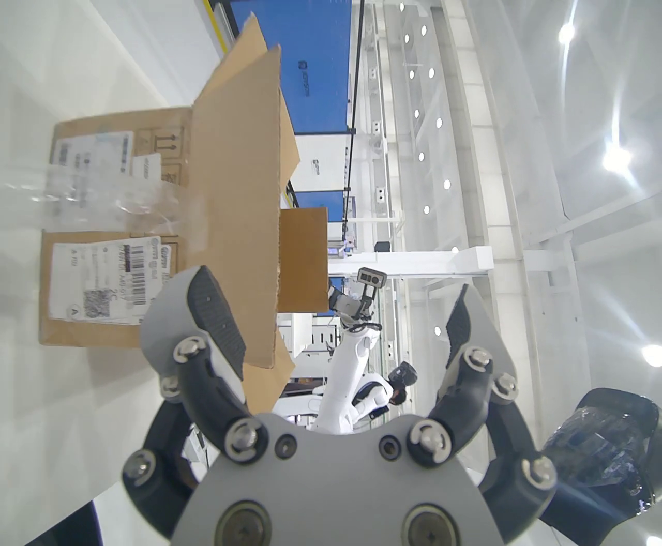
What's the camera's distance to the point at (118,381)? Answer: It's roughly 0.32 meters from the lens.
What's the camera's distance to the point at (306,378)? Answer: It's roughly 3.43 meters from the lens.
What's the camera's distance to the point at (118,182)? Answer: It's roughly 0.22 meters from the lens.
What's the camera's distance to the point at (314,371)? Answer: It's roughly 3.39 meters from the lens.
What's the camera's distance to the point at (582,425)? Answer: It's roughly 0.40 meters from the lens.
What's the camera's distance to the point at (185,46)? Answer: It's roughly 1.43 meters from the lens.
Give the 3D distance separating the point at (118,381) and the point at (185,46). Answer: I'd say 2.03 meters.
